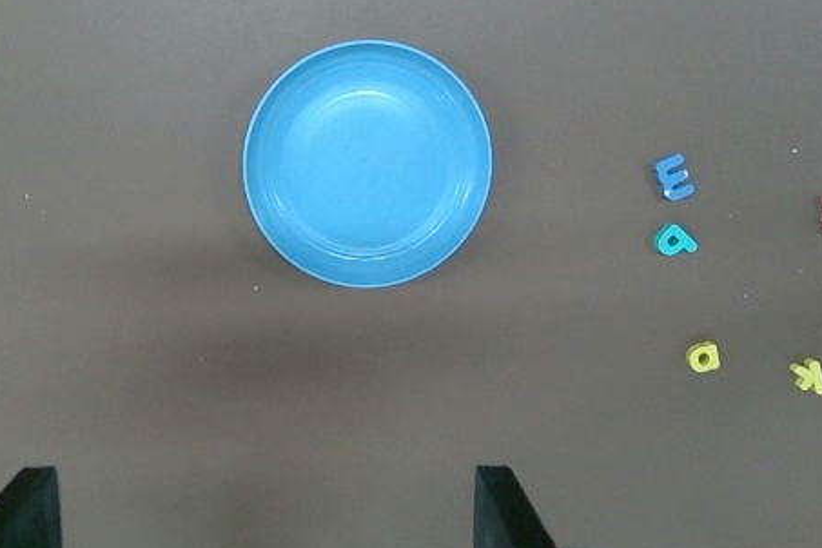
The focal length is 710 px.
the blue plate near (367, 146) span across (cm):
20
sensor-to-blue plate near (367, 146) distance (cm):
57
